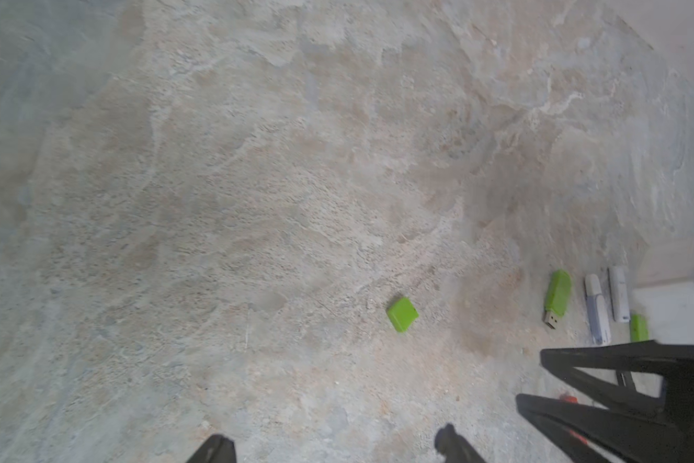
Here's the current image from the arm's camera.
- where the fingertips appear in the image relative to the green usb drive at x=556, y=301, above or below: below
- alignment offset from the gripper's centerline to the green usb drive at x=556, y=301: right: 19.8 cm; down: 9.6 cm
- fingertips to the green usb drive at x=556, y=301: 29.7 cm
